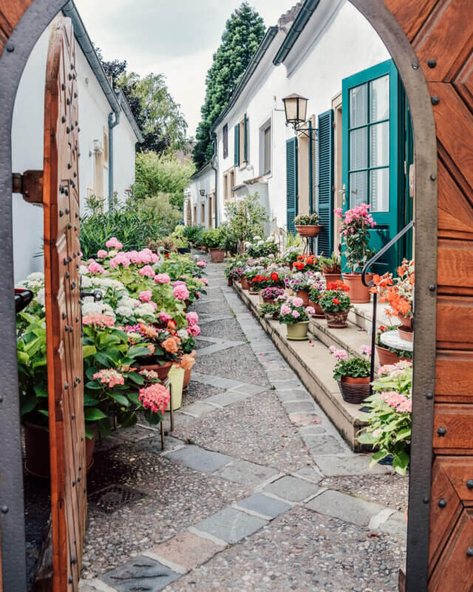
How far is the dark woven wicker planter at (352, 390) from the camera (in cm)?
406.2
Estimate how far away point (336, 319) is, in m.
6.078
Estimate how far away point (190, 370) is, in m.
5.133
